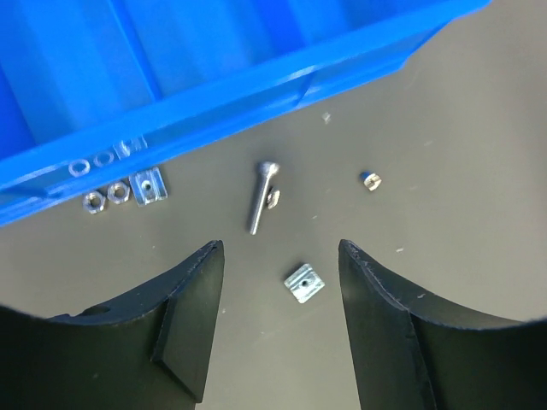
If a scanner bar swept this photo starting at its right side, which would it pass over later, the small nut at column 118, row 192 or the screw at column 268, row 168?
The small nut
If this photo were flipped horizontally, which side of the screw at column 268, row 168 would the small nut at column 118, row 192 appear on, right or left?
Right
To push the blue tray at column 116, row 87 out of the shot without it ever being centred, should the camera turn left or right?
Right
